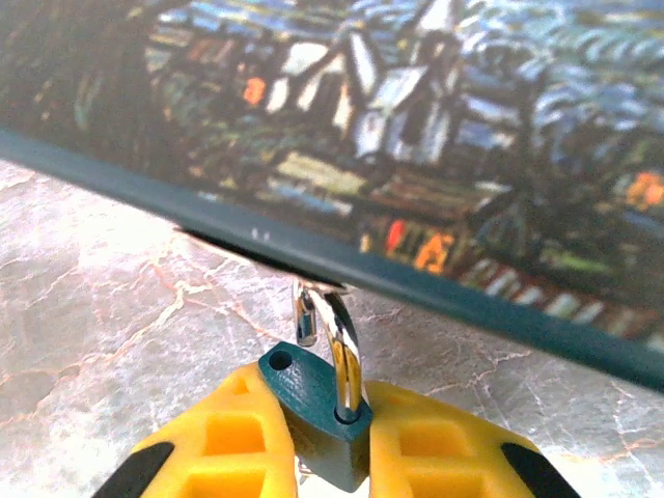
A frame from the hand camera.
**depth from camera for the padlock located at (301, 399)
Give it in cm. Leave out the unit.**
7.8

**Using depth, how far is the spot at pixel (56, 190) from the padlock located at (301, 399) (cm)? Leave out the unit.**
14.4

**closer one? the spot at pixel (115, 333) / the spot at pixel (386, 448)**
spot at pixel (386, 448)

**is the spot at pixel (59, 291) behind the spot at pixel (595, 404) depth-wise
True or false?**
True.

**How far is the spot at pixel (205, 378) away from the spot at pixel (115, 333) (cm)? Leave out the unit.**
4.1

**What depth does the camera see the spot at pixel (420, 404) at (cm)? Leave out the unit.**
7.7

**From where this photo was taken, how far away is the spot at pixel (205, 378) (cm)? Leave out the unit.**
14.0

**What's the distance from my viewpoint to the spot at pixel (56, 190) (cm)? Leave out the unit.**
16.1

